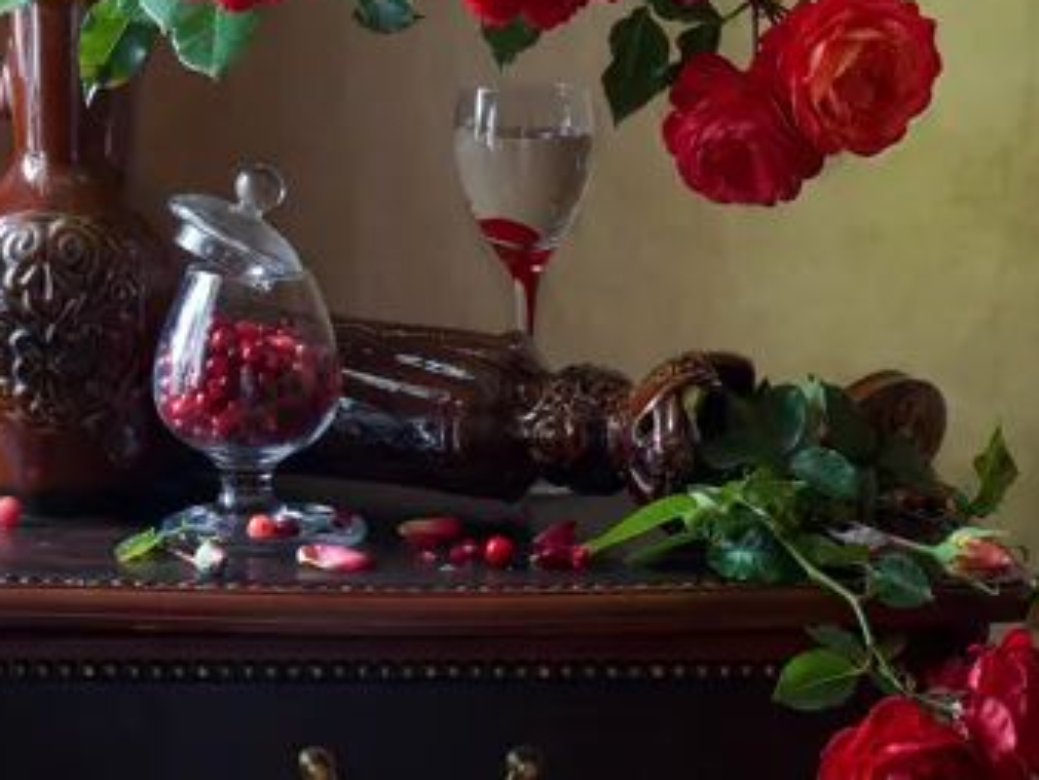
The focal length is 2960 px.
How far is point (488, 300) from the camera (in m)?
1.65
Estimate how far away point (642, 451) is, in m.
1.29
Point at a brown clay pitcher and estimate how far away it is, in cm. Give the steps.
Location: (47, 275)
Edge pixels: (10, 16), (84, 510)
Size in the image = sqrt((84 - 10)^2 + (510 - 16)^2) = 500 px
Actual size ≈ 21.6 cm
Depth = focal length * actual size / size in the image = 2960 * 21.6 / 500 = 127.9 cm
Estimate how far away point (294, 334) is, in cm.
127.0
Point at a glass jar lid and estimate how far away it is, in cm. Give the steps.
Location: (238, 229)
Edge pixels: (174, 198), (306, 269)
Size in the image = sqrt((306 - 174)^2 + (269 - 198)^2) = 150 px
Actual size ≈ 6.4 cm
Depth = focal length * actual size / size in the image = 2960 * 6.4 / 150 = 126.3 cm
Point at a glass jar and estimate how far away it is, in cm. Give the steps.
Location: (248, 371)
Edge pixels: (238, 174), (263, 550)
Size in the image = sqrt((263 - 238)^2 + (550 - 174)^2) = 377 px
Actual size ≈ 16.1 cm
Depth = focal length * actual size / size in the image = 2960 * 16.1 / 377 = 126.4 cm
